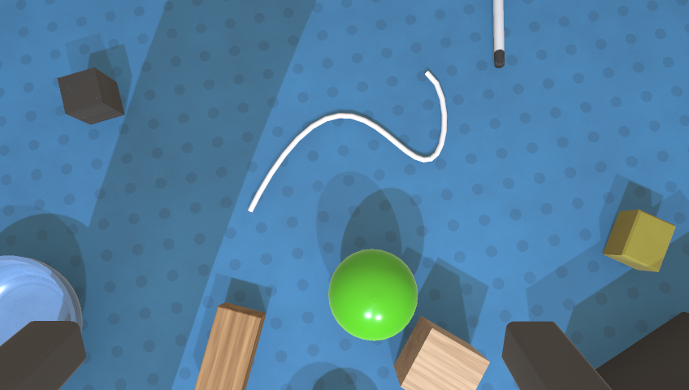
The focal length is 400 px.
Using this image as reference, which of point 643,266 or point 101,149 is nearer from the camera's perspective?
point 643,266

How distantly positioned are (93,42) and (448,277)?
0.322 meters

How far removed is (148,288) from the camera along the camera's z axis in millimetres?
287

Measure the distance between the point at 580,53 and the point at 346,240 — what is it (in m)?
0.225

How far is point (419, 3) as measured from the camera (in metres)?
0.307

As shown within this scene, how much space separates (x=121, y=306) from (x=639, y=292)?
36.7cm

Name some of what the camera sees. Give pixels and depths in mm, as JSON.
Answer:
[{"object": "block", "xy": [439, 361], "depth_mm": 240}, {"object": "bowl", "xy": [33, 296], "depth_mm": 283}, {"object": "ball", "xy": [373, 294], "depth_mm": 228}]

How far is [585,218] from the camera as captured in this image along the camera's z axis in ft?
0.940

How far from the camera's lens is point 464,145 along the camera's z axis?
0.965ft

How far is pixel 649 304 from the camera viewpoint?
279 mm

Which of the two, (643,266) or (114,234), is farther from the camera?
(114,234)

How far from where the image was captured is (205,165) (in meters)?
0.296

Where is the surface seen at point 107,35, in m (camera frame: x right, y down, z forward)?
(-0.183, -0.124, 0.309)

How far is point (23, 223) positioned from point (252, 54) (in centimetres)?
21.0

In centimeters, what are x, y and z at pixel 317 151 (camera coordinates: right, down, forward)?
(-2.0, -3.2, 29.6)

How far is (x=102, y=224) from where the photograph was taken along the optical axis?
29.2 cm

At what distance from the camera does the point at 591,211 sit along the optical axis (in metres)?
0.287
